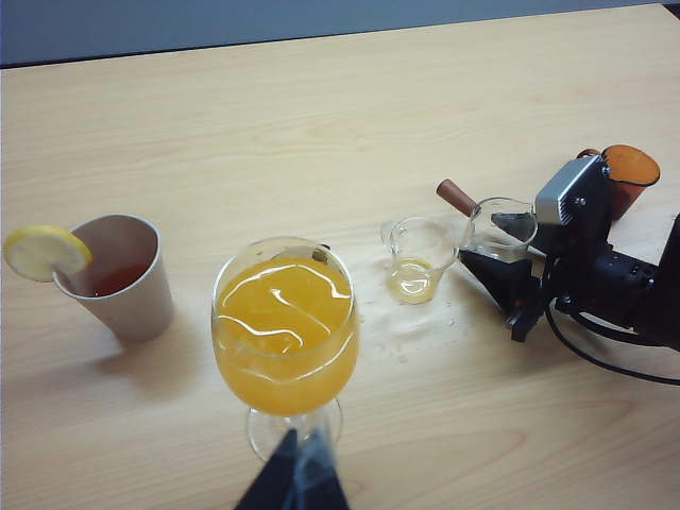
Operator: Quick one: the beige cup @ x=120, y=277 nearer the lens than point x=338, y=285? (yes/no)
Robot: No
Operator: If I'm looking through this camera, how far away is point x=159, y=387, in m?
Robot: Maybe 0.39 metres.
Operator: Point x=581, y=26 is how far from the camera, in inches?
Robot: It's about 30 inches away.
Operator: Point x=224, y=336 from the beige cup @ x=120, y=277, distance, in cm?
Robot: It comes to 23 centimetres.
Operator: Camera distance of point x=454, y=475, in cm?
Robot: It's 37 centimetres away.
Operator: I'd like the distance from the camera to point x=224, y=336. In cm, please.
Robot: 22 centimetres.
